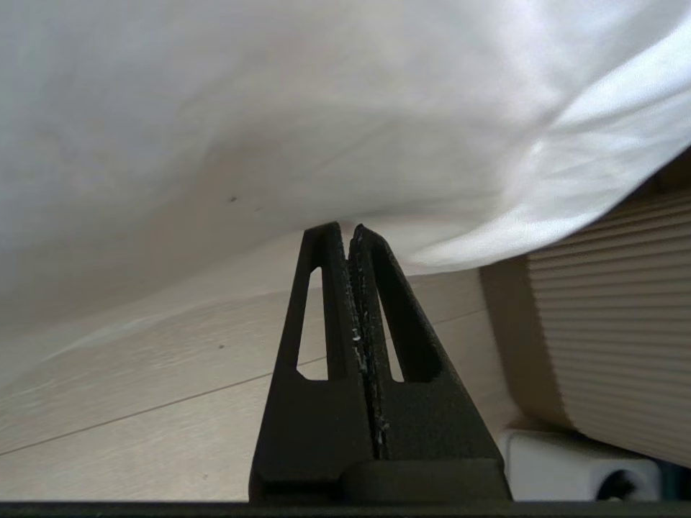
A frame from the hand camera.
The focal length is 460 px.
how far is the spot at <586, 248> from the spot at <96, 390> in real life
52.1 cm
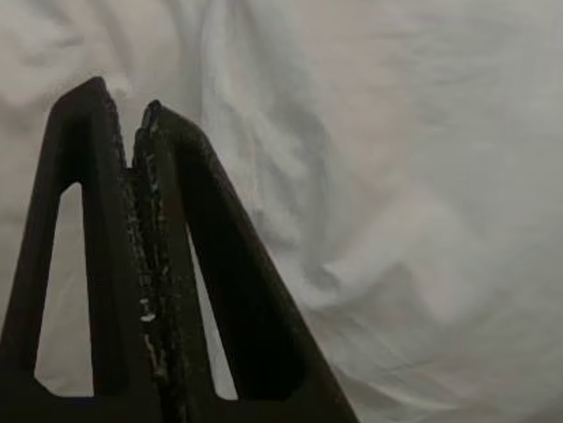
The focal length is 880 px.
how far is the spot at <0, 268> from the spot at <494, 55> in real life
26.5 cm
